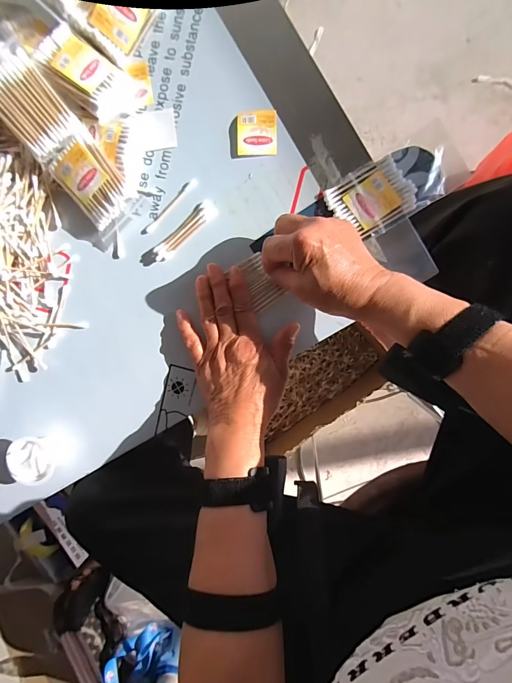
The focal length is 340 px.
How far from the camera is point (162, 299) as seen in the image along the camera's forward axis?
0.377 m

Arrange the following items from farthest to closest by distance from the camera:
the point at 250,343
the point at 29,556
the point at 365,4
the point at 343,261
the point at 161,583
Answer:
the point at 29,556, the point at 365,4, the point at 161,583, the point at 250,343, the point at 343,261

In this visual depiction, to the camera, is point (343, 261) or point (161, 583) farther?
point (161, 583)

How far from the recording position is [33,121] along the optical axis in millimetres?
332

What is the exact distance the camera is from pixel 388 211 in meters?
0.338

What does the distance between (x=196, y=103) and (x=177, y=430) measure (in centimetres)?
42.6

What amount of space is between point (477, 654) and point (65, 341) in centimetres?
41.7

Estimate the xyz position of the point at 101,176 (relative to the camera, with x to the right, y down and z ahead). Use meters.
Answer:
(-0.153, -0.164, 0.342)

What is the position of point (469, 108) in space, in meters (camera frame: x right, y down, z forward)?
(0.463, -0.506, 0.747)

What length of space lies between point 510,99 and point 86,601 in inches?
56.72

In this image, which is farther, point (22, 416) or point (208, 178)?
point (22, 416)

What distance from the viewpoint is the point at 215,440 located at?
317 millimetres

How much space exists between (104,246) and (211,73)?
0.210m

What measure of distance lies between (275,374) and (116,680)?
2.842 feet

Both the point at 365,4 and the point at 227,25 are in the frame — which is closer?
the point at 227,25

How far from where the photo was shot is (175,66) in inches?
14.00

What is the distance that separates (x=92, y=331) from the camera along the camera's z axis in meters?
0.389

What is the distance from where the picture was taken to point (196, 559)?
0.283 metres

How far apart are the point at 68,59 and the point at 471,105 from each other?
80.6cm

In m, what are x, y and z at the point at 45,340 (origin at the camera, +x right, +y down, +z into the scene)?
(-0.237, -0.001, 0.388)

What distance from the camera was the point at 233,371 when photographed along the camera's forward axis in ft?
1.106

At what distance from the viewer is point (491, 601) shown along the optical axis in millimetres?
168

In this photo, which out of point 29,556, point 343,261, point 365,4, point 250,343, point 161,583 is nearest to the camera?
point 343,261
